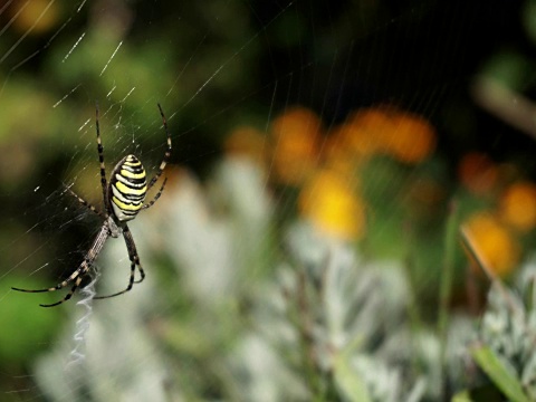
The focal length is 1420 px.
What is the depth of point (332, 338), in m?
0.21
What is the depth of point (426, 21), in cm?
43.0
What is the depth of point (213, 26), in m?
0.43
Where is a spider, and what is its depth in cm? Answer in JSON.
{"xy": [115, 213], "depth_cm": 28.9}
